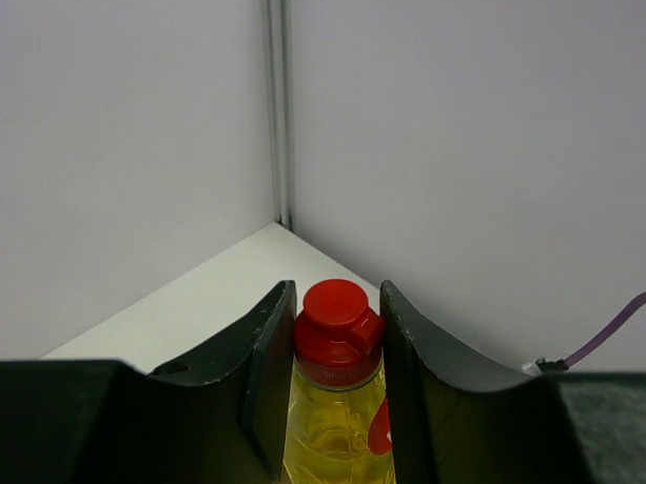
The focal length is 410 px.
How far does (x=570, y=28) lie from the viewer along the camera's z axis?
0.383 meters

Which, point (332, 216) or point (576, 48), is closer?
point (576, 48)

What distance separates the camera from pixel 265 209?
83.2cm

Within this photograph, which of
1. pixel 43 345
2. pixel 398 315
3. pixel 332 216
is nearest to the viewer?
pixel 398 315

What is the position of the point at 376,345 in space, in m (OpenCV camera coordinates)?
(0.016, 0.031, 0.123)

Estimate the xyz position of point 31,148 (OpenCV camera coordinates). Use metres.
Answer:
(-0.332, -0.106, 0.470)

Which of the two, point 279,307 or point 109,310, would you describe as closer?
point 279,307

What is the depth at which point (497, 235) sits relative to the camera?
54.6cm

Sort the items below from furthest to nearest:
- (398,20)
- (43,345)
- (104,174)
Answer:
(43,345) > (104,174) > (398,20)

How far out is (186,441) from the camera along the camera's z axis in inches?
2.13

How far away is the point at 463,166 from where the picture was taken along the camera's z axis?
0.533 m

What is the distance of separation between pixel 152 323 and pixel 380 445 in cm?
59.4

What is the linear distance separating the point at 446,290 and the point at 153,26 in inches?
21.84

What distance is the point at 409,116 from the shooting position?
55.4cm

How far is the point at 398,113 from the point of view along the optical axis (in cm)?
56.3

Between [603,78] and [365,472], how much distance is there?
420mm

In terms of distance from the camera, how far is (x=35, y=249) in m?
0.531

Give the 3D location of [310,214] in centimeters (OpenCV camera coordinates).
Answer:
(-2.5, -5.5, 82.0)

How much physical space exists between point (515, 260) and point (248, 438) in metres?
0.543

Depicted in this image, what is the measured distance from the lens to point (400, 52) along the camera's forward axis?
517 mm

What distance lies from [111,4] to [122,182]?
0.723 ft

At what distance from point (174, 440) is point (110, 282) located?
66.6cm

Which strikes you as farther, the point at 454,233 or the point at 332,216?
the point at 332,216
